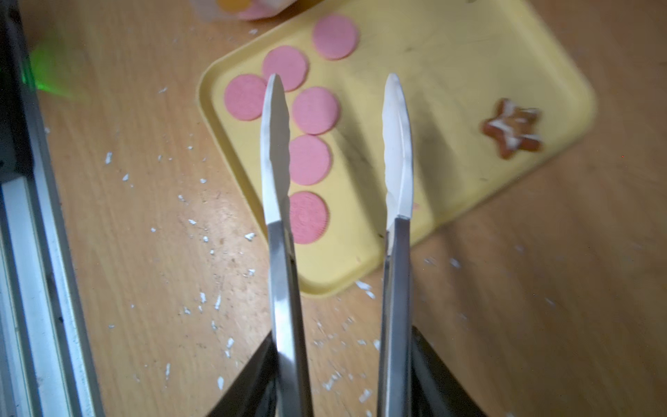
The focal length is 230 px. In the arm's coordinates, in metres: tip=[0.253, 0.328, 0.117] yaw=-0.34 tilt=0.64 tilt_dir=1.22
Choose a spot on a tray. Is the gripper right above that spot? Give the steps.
Tray: pixel (451, 72)
Going straight down, the gripper lands at: (337, 294)
Offset right in the picture ~ 0.105 m
Offset up in the picture ~ 0.190 m
Picture right, in the arm's axes = (cos(yaw), sin(yaw)) = (cos(-0.34), sin(-0.34)) = (0.943, -0.333)
Picture up, in the arm's axes = (-sin(yaw), cos(yaw)) = (0.333, 0.943)
Move = offset right * picture right + offset up * picture up = 0.105 * (0.943, -0.333) + 0.190 * (0.333, 0.943) = (0.162, 0.144) m
Goal = tip + move = (0.253, 0.328) + (0.162, 0.144) = (0.415, 0.472) m
Length of the move = sqrt(0.162**2 + 0.144**2) = 0.217 m
Lined up (within 0.02 m)? 0.217 >= 0.02, so no
